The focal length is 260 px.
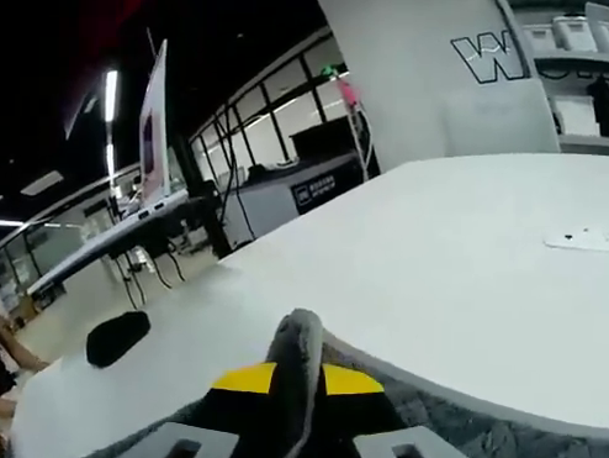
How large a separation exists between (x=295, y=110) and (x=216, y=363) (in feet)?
12.917

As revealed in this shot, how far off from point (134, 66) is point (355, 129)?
261.9 cm

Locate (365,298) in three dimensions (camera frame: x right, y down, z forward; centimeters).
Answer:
(5.1, 5.7, 20.7)

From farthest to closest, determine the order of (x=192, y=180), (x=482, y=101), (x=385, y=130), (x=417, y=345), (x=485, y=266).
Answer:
(x=385, y=130)
(x=482, y=101)
(x=192, y=180)
(x=485, y=266)
(x=417, y=345)

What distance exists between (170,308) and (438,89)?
247.6cm

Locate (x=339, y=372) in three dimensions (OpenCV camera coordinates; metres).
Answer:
(0.015, 0.059, 0.096)

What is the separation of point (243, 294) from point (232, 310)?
32mm

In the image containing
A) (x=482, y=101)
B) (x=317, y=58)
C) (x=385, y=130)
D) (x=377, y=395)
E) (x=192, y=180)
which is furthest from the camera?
(x=317, y=58)

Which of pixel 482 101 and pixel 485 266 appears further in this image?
pixel 482 101

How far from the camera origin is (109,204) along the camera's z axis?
13.260 ft

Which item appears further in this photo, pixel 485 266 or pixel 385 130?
pixel 385 130

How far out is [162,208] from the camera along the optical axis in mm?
298

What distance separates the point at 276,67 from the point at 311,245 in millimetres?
3969

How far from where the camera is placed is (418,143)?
2.175 m

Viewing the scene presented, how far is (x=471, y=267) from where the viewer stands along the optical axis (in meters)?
0.191

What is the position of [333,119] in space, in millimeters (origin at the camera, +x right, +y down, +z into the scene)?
(398, -1469, 3247)

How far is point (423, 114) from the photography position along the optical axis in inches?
80.06

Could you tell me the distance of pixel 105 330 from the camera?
0.745 ft

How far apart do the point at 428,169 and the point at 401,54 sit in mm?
2001

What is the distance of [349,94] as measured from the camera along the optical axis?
2.267m

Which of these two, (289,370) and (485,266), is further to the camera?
(485,266)

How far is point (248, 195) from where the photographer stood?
7.618 feet

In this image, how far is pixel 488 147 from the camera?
69.83 inches
